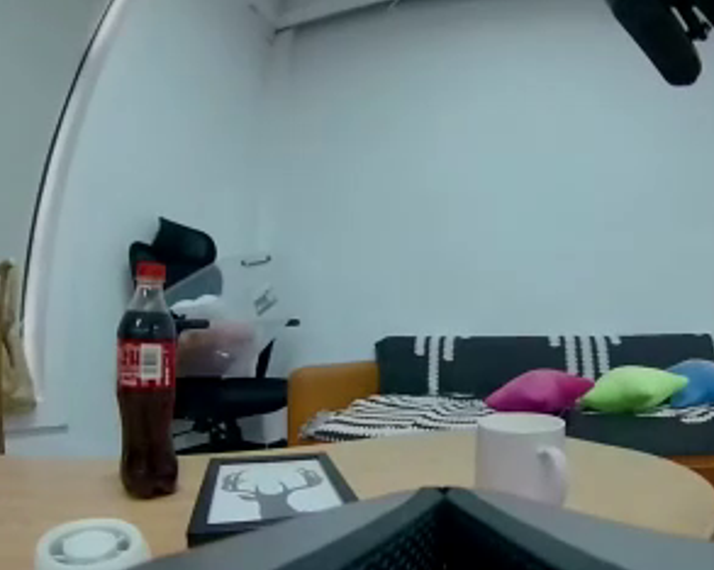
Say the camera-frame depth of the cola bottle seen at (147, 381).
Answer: Estimated at 0.34 m.
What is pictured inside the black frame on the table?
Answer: A deer head with antlers
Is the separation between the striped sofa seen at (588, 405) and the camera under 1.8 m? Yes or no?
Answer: Yes
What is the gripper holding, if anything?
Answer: The gripper doesn't appear to be holding anything.
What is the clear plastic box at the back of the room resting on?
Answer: The clear plastic box is resting on the black office chair.
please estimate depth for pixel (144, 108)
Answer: That's 1.54 m.
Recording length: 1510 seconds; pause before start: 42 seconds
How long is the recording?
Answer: 1510 seconds
